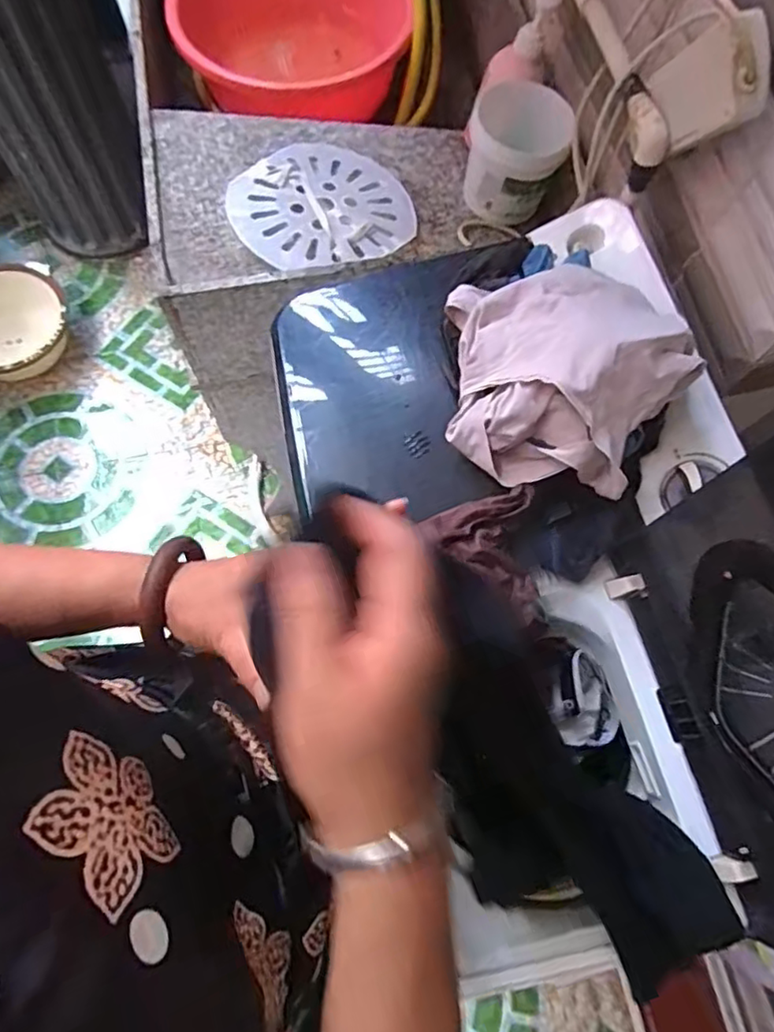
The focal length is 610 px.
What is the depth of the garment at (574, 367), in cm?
53.1
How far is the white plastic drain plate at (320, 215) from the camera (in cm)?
79.1
